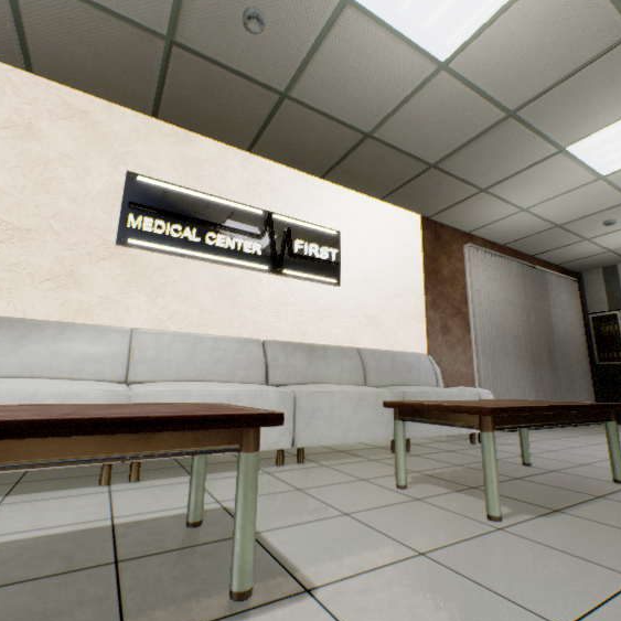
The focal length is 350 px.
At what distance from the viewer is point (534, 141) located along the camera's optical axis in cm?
379

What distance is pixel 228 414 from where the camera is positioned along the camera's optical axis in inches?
42.6

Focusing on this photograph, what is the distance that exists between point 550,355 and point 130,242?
283 inches

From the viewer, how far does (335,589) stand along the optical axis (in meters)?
1.11

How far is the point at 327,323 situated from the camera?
4.30 meters

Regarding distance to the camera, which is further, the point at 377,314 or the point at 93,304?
the point at 377,314

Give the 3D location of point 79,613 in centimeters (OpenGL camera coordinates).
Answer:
(-63, -83, -100)

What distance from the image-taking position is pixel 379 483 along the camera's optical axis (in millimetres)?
2334

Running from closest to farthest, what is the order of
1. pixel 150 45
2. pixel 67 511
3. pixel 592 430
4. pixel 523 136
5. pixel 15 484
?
pixel 67 511 < pixel 15 484 < pixel 150 45 < pixel 523 136 < pixel 592 430

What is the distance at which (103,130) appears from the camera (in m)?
3.43

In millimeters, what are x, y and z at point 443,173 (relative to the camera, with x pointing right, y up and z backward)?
(1705, 1743, -4417)

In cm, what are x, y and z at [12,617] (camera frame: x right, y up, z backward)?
(-80, -83, -99)

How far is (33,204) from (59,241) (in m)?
0.35

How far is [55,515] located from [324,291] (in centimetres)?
322

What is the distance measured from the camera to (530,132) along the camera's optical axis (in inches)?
144

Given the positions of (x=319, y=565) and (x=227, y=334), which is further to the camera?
(x=227, y=334)

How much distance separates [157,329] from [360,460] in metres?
2.20

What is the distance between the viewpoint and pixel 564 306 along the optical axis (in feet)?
23.2

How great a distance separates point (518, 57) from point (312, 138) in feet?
6.54

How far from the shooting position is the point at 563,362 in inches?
264

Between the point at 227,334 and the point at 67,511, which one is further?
the point at 227,334

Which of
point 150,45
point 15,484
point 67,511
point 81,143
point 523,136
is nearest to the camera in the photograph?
point 67,511

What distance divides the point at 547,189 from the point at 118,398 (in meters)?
5.51
